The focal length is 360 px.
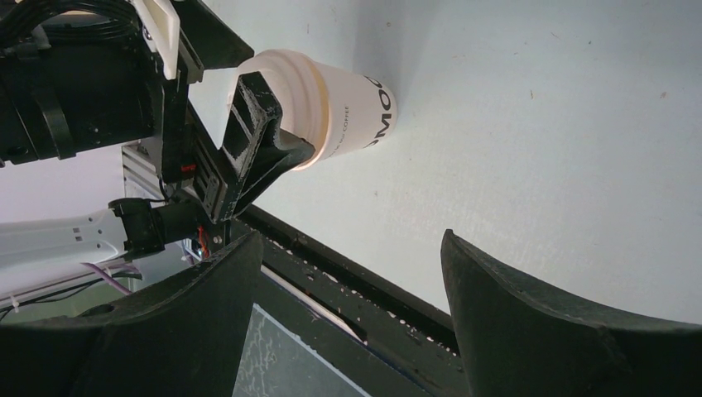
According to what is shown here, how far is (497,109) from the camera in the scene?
0.282m

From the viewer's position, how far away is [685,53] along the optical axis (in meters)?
0.211

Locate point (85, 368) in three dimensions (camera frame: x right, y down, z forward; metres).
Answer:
(-0.040, 0.025, 0.052)

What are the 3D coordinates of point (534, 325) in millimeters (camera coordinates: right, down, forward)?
(37, 26, 73)

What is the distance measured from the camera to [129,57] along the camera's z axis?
0.493ft

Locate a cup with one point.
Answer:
(358,111)

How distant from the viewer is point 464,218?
1.039ft

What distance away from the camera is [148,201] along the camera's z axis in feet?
1.777

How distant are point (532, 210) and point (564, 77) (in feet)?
0.329

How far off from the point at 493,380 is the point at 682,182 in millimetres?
220

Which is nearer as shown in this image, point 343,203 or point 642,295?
point 642,295

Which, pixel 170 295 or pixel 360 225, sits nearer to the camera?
pixel 170 295

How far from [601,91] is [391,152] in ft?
0.571

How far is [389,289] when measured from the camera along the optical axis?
0.389 metres

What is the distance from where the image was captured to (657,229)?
234 mm

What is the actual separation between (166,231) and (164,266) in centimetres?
22.8

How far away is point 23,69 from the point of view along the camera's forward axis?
5.15 inches

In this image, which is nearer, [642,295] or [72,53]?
[72,53]
